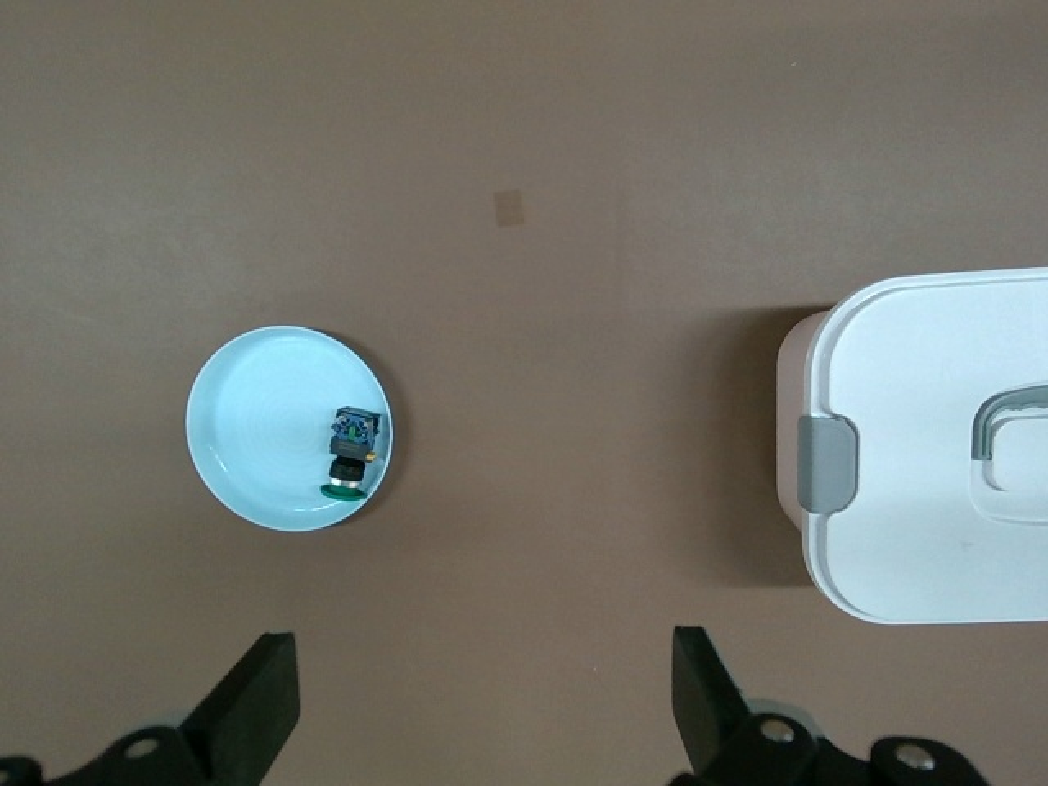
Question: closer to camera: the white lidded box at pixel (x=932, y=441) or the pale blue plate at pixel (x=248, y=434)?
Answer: That would be the white lidded box.

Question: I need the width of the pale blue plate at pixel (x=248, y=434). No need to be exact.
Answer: 183 millimeters wide.

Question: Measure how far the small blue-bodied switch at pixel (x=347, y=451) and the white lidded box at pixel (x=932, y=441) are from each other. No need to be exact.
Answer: approx 442 millimeters

